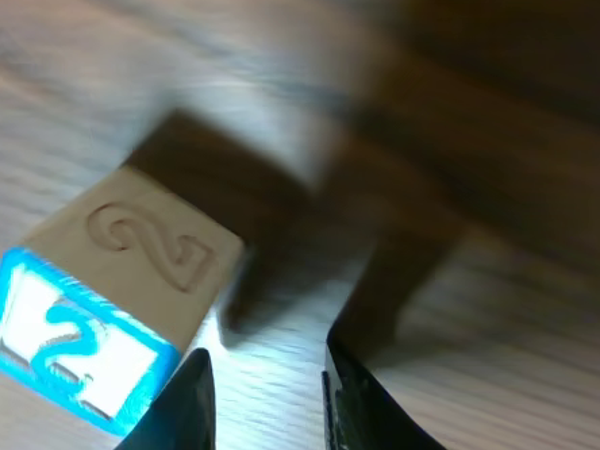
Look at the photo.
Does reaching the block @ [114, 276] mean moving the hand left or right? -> Left.
